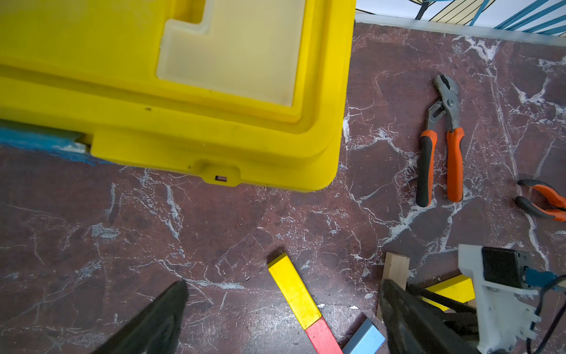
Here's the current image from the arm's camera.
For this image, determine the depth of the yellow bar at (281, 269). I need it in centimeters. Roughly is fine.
26
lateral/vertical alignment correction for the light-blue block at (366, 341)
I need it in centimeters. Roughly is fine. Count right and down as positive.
(12, 22)
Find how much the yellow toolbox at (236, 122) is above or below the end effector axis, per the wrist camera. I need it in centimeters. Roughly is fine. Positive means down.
-7
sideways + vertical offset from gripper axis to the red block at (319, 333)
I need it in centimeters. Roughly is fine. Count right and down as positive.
(5, 21)
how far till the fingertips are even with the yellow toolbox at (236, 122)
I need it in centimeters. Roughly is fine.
4
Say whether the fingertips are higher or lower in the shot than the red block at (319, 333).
higher
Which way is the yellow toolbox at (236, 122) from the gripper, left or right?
left
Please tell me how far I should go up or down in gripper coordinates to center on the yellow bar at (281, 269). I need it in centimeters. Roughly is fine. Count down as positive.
13
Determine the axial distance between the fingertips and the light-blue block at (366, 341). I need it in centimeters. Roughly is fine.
8
